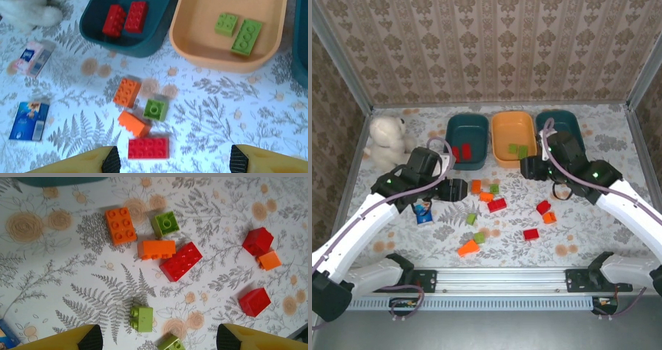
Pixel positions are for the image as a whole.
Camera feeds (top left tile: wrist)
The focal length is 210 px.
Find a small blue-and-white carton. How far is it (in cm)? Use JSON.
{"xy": [29, 121], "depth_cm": 39.4}
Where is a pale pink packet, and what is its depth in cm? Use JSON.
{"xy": [36, 59], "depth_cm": 45.1}
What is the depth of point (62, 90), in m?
0.434
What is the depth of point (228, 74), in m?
0.353
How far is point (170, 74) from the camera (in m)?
0.381
